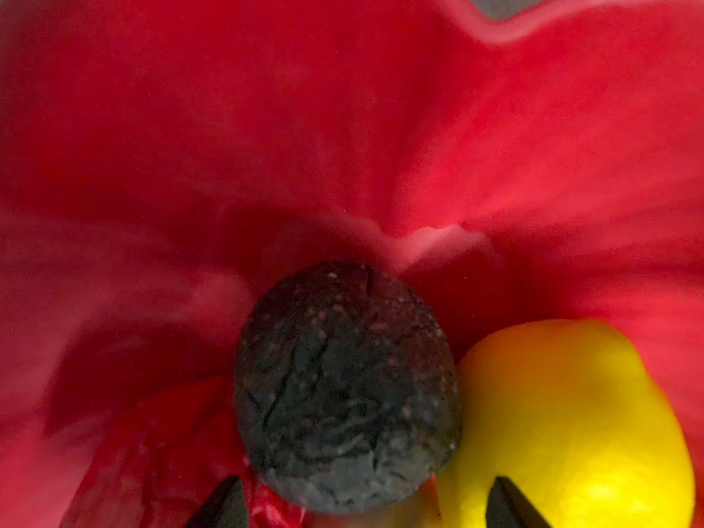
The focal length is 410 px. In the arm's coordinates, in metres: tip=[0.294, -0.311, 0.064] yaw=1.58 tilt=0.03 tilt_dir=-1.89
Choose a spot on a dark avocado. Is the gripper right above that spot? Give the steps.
Dark avocado: at (344, 391)
Going straight down, the gripper lands at: (361, 498)
Error right in the picture ≈ -0.004 m
Error up in the picture ≈ 0.026 m
Picture right, in the arm's axes = (cos(yaw), sin(yaw)) = (cos(1.58), sin(1.58)) = (-0.009, 1.000)
Picture up, in the arm's axes = (-sin(yaw), cos(yaw)) = (-1.000, -0.009)
Move = error right × picture right + error up × picture up = -0.004 × (-0.009, 1.000) + 0.026 × (-1.000, -0.009) = (-0.026, -0.004) m
New position = tip + move = (0.294, -0.311) + (-0.026, -0.004) = (0.268, -0.315) m
Length of the move = √((-0.026)² + (-0.004)²) = 0.026 m
Lined up (within 0.02 m)? 0.026 ≥ 0.02, so no
